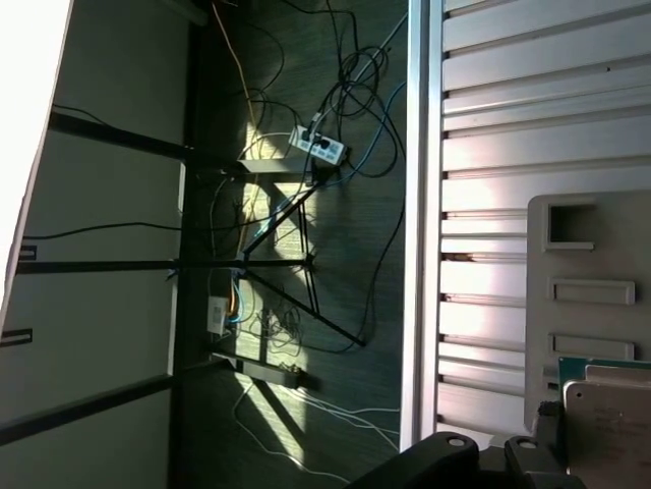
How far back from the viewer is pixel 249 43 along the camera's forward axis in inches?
53.94

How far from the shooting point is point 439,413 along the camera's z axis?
35.7cm

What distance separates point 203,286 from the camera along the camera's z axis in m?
1.483

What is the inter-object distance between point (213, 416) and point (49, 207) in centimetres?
86.9

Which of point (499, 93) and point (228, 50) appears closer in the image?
point (499, 93)

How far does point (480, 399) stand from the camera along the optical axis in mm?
346

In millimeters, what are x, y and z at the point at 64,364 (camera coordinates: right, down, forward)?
(-808, 354, 1240)

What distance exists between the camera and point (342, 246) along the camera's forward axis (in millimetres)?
1196

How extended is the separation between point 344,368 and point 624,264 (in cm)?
101.2

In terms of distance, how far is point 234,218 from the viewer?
4.657ft

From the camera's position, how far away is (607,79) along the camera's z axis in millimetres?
315

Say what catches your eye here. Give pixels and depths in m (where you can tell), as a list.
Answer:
- floor (306,204): 1.238 m
- cpu (610,433)
- tray (590,260): 0.257 m

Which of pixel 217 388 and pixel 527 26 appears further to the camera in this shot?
pixel 217 388

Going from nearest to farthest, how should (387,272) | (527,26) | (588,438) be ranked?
(588,438)
(527,26)
(387,272)

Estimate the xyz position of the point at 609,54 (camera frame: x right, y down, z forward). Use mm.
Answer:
(225, -155, 315)

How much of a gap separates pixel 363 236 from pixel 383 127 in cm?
32.1

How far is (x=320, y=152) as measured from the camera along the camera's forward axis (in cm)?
121.9

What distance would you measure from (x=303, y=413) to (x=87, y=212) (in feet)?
3.038
